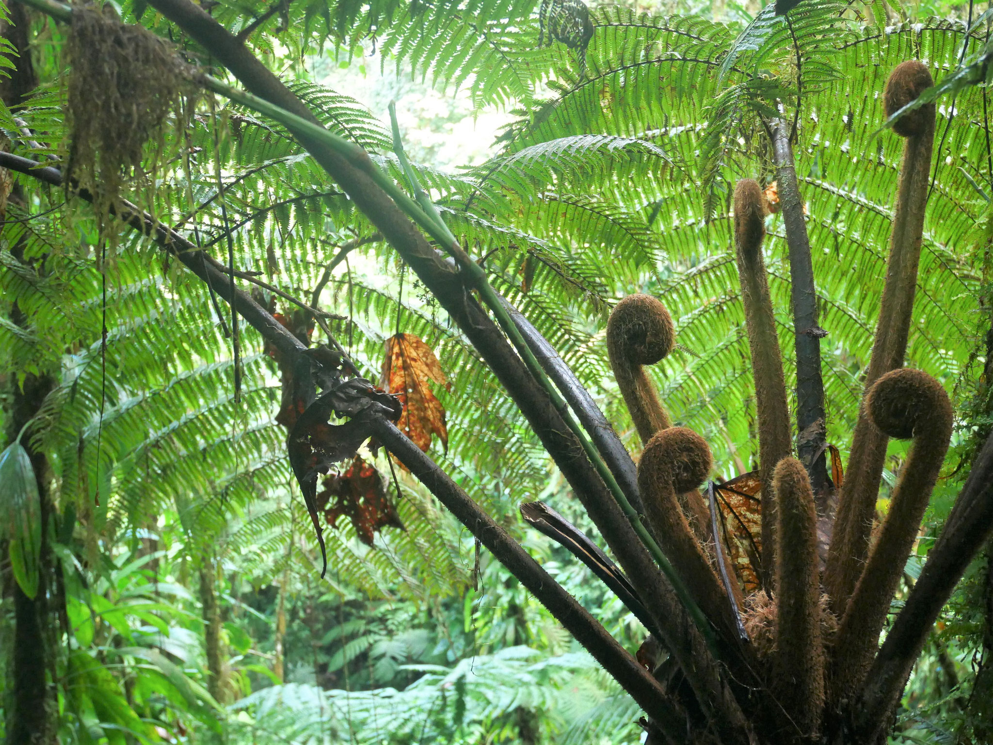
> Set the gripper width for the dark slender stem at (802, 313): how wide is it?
About 3 cm.
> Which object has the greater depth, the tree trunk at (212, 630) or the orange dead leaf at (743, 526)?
The tree trunk.
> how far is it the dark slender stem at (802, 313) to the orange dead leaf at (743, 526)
About 31 cm.
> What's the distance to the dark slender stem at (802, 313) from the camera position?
About 133 cm.
